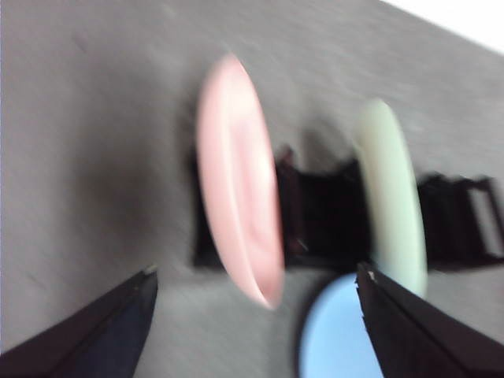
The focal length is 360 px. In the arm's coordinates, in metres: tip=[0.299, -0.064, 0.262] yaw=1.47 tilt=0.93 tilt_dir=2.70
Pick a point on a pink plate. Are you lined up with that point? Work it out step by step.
Pink plate: pixel (250, 206)
Going straight down, the gripper lands at: (148, 342)
Gap right in the image: about 0.082 m
Gap up in the image: about 0.132 m
Image right, in the arm's axes = (cos(yaw), sin(yaw)) = (cos(1.47), sin(1.47)) = (0.101, 0.995)
Image up, in the arm's axes = (-sin(yaw), cos(yaw)) = (-0.995, 0.101)
Move = gap right * image right + gap up * image up = 0.082 * (0.101, 0.995) + 0.132 * (-0.995, 0.101) = (-0.123, 0.095) m
Target = tip + move = (0.299, -0.064) + (-0.123, 0.095) = (0.176, 0.031) m
Distance to move = sqrt((-0.123)^2 + 0.095^2) = 0.155 m
Lined up (within 0.02 m)? 0.155 >= 0.02, so no
